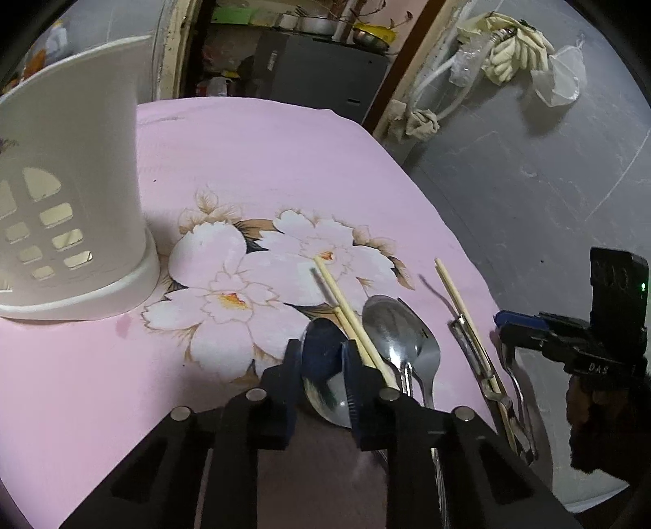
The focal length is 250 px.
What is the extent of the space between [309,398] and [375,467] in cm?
5.5

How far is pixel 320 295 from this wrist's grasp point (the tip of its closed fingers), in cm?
3.5

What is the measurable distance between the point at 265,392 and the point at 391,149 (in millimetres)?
915

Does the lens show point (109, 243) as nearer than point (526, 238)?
Yes

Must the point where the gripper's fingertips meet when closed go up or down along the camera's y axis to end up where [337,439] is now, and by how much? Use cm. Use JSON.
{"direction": "down", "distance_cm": 4.3}

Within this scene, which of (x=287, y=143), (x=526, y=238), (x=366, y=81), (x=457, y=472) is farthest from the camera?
(x=366, y=81)

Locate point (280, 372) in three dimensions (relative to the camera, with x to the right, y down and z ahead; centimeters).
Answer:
(-1.5, 3.3, 8.8)

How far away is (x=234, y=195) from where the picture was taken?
0.18m

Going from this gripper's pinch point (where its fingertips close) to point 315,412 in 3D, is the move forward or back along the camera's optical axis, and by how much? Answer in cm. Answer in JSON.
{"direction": "back", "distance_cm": 1.8}

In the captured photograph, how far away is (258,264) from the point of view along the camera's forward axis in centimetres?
14.9

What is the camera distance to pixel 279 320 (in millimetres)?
133

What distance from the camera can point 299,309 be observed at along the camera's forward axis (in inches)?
5.59

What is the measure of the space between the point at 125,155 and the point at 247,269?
3.78 inches

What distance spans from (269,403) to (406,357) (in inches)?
3.59

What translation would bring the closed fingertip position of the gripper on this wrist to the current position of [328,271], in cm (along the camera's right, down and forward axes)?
(0.5, -4.3, 3.7)

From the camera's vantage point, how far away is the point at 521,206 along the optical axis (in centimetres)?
47.7

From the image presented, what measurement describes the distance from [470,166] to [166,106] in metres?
0.76

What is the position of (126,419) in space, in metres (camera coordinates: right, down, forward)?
(-0.094, 0.065, 0.079)

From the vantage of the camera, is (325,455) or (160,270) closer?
(325,455)

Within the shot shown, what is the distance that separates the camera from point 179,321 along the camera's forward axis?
11.6cm

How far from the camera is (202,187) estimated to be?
0.568 feet

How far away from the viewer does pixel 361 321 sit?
5.99 inches

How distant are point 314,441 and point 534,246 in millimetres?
671

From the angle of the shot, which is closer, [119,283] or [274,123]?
[119,283]

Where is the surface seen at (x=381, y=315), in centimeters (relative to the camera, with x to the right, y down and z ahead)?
(3.8, 2.0, 15.6)

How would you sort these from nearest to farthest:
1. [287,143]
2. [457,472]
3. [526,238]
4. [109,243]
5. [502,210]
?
[457,472], [109,243], [287,143], [526,238], [502,210]

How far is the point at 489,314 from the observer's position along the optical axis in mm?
204
